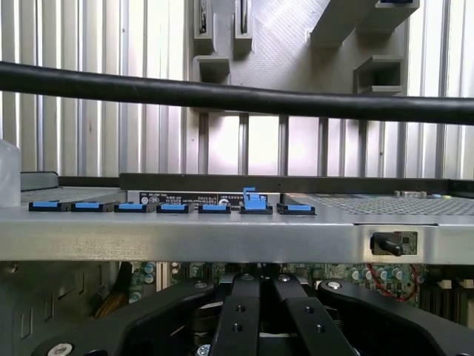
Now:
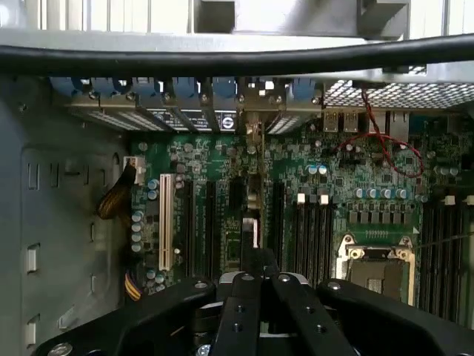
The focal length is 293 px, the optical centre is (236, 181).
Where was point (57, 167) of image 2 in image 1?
[51, 298]
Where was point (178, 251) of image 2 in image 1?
hidden
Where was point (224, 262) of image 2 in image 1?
hidden
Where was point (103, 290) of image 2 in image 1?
out of view
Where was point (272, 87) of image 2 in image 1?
hidden
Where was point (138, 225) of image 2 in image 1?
hidden
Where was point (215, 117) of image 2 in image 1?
hidden
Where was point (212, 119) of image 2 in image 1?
hidden
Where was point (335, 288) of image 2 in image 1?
on the gripper
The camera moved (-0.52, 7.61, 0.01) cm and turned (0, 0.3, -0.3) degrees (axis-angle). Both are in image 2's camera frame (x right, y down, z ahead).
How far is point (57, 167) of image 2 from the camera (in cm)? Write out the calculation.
Same point in image 1: (51, 298)
Lens distortion: small
Without the rotation = (51, 298) rotated by (0, -0.3, 0.3) degrees = (48, 297)
Disparity in y = 297 - 167 = 130 px
Pixels from centre = 297 - 181 = 116 px
Depth = (focal length * move down - pixels from centre * move ahead) / disparity = (293 * 7.61 - 116 * 0.01) / 130 = (2229.73 - 1.16) / 130 = 2228.57 / 130 = 17.1 cm
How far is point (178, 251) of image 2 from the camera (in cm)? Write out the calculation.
Same point in image 1: hidden, so can't triangulate
Estimated depth ≈ 26.4 cm
